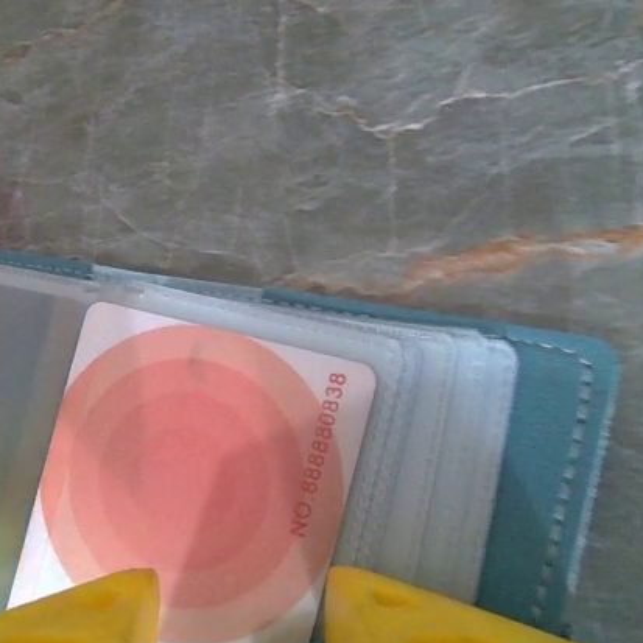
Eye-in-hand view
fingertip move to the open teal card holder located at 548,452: 4.6cm to the right, 2.1cm up and 0.8cm forward
